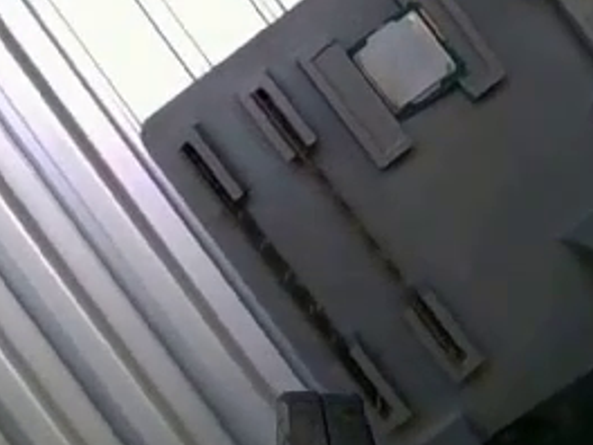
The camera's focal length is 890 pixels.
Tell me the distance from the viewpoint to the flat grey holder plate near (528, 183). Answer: Around 37.0 cm.
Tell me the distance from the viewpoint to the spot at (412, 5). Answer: Around 35.3 cm.
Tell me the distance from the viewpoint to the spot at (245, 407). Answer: Around 38.5 cm.
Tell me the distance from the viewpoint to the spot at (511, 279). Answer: Around 37.5 cm.
